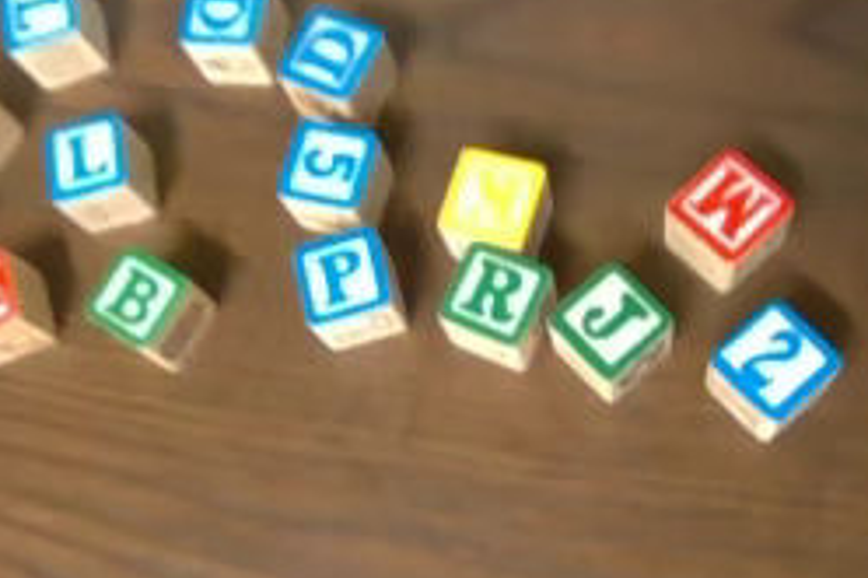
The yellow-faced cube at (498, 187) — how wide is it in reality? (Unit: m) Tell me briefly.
A gripper closing on the yellow-faced cube at (498, 187) needs an opening of about 0.04 m.
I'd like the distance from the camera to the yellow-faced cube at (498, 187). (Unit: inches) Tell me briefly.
The yellow-faced cube at (498, 187) sits 15 in from the camera.
